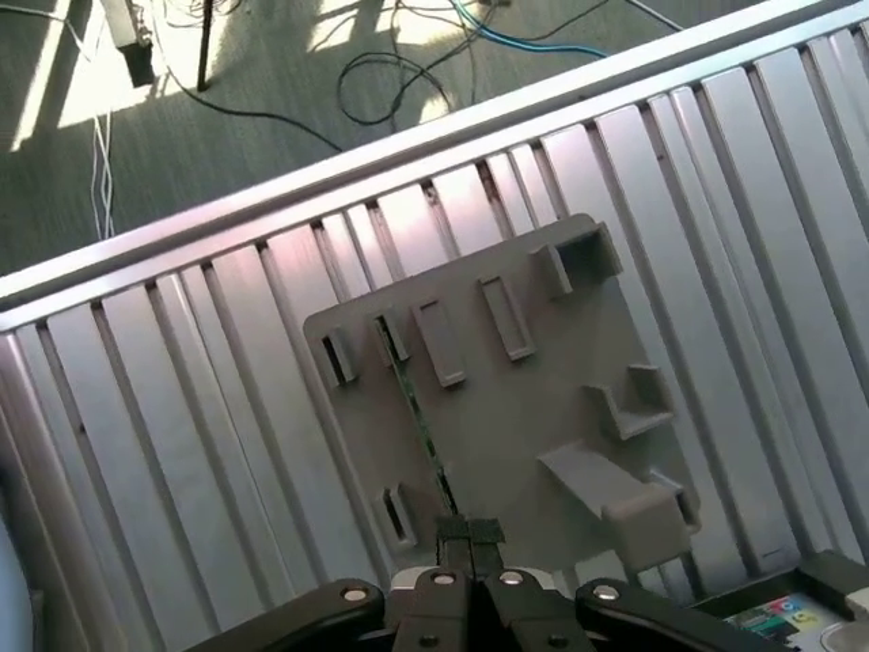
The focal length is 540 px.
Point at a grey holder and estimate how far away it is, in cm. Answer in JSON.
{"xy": [520, 353], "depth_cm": 34.4}
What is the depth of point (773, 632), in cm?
32.0
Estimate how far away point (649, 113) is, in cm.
37.1
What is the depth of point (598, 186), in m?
0.365
